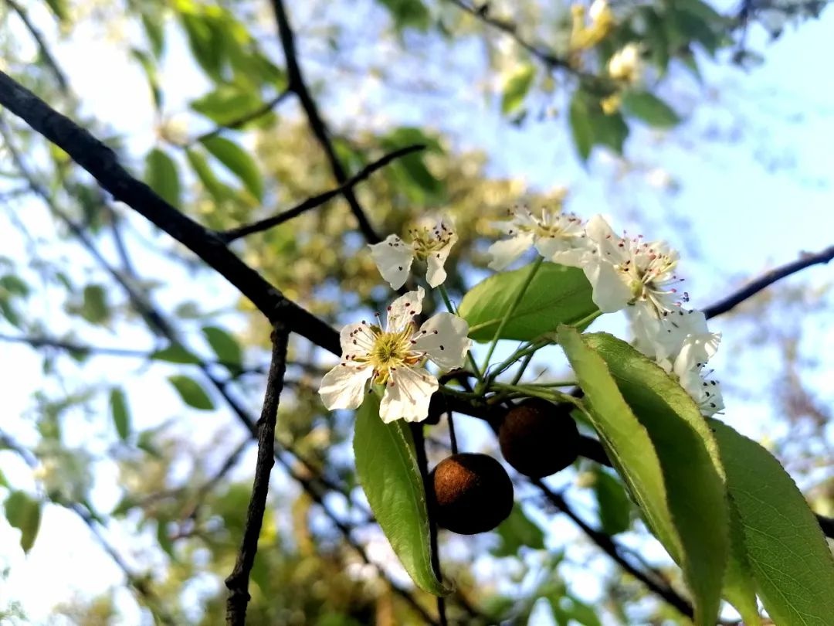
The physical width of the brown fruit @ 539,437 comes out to 13 mm.
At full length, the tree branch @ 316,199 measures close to 41 mm.
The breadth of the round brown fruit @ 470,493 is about 14 mm.
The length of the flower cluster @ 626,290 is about 51 mm.
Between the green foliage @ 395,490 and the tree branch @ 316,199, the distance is 59 mm.
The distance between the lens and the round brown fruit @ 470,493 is 157 mm.
